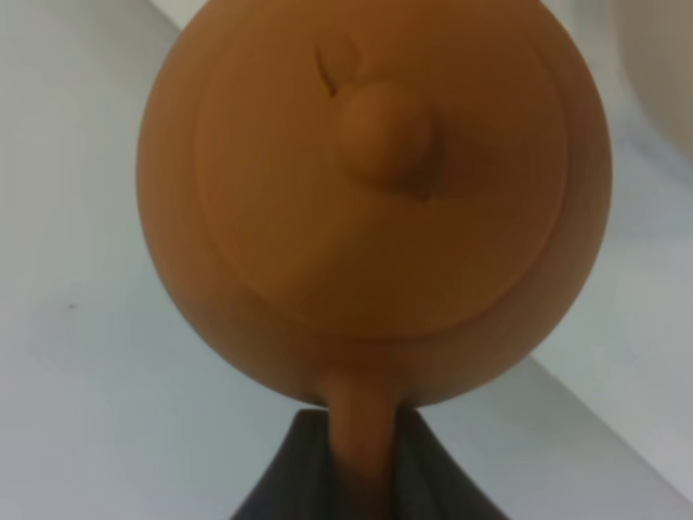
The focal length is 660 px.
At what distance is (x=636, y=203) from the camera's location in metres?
0.222

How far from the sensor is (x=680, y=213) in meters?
0.214

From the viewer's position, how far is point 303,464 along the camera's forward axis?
3.28 inches

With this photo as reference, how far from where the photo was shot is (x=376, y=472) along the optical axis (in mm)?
93
